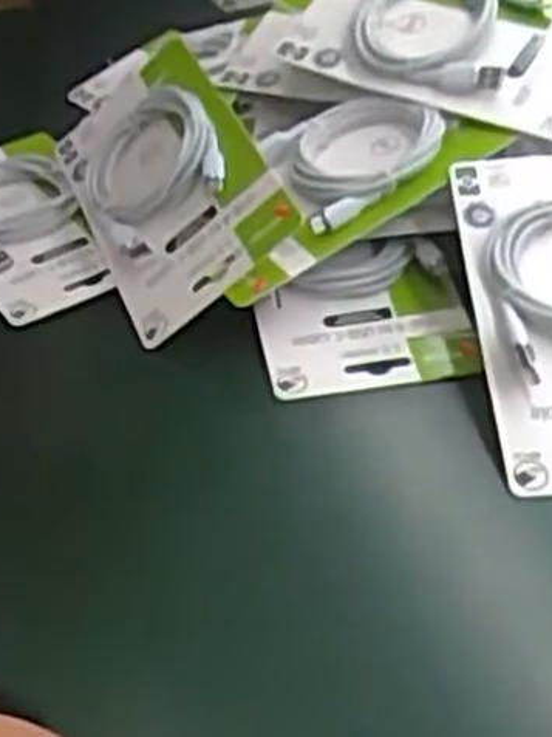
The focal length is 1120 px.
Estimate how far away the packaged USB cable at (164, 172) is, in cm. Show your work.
Edge pixels: (102, 99), (228, 292)
Physical size ≈ 12.4 cm
Size in pixels = √((228 − 102)² + (292 − 99)²) = 230 px
Depth = focal length × physical size ÷ size in pixels = 1120 × 12.4 ÷ 230 = 60.4 cm
